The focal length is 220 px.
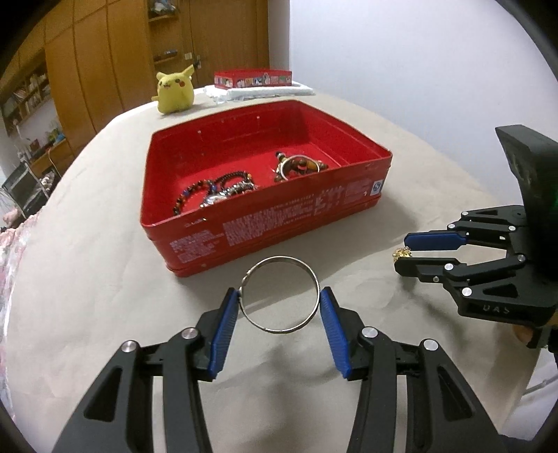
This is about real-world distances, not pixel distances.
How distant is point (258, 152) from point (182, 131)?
12.8cm

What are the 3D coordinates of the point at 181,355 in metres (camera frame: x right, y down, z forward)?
(-0.034, 0.042, 0.061)

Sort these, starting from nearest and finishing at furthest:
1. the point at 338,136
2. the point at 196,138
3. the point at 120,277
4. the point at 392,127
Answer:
the point at 120,277, the point at 338,136, the point at 196,138, the point at 392,127

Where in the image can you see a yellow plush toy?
[174,91]

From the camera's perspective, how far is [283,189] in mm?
160

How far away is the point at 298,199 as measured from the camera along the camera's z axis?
17.4cm

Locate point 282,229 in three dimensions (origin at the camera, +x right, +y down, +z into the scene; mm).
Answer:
(3, -7, 192)

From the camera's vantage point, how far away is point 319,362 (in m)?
0.13

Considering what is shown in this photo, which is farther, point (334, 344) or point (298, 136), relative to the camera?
point (298, 136)

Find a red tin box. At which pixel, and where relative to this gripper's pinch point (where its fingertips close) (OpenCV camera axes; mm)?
(279, 227), offset (1, -44, 58)

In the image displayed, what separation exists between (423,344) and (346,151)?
0.27 meters

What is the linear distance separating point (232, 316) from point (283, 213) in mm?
101

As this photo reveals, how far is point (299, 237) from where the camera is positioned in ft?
0.68

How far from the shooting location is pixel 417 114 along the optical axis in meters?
0.81

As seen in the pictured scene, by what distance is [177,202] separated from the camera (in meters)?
0.24

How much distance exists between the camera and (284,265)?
7.39 inches

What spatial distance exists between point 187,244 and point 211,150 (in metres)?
0.23

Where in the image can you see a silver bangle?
(281,294)

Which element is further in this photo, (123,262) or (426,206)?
(426,206)

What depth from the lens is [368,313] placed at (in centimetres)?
15.4
